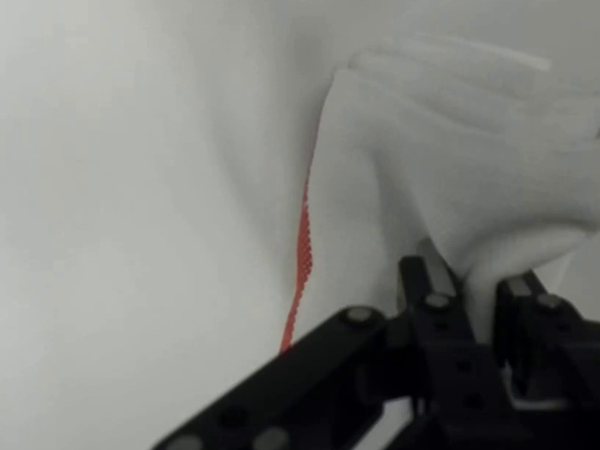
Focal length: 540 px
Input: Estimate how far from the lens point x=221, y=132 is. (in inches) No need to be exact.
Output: 8
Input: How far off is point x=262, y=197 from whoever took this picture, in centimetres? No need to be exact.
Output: 22
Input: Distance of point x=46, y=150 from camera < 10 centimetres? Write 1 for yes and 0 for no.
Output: 0
